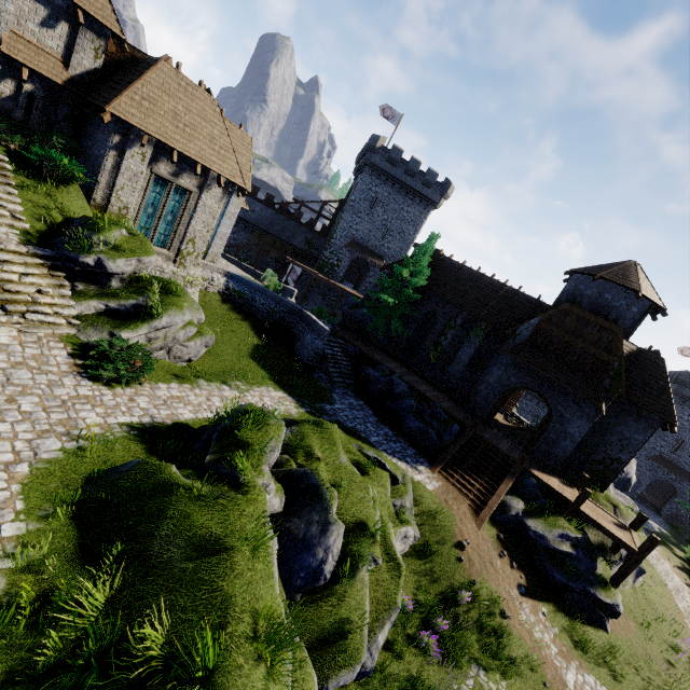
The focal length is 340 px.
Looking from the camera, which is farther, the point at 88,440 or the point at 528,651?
the point at 528,651

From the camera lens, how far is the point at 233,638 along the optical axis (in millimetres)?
5176

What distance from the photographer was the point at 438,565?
44.5 ft

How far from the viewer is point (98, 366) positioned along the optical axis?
1065 centimetres

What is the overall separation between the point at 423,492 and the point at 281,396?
7892 millimetres

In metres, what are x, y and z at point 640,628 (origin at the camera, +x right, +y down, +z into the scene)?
(15.35, 14.68, 17.89)

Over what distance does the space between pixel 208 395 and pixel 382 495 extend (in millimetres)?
7689

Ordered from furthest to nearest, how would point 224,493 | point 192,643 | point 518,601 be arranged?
1. point 518,601
2. point 224,493
3. point 192,643

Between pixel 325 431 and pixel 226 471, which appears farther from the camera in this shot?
pixel 325 431

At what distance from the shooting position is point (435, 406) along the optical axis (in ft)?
68.8

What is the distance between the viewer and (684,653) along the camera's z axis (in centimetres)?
1786

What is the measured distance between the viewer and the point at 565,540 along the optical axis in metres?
16.3

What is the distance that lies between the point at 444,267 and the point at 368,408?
48.1 ft

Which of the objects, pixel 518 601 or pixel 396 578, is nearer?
pixel 396 578

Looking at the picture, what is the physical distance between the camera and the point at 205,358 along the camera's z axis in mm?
16609

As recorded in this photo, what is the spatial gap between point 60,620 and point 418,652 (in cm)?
1017

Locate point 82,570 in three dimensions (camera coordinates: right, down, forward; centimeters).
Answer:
(-441, 380, 580)

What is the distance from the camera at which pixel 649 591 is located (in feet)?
71.9

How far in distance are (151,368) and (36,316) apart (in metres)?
3.53

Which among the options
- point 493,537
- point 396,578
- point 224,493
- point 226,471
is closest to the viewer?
point 224,493

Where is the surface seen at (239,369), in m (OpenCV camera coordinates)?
(-5.30, 1.22, 17.41)

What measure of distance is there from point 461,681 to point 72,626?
11.2 meters

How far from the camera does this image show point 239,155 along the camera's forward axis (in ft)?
73.9
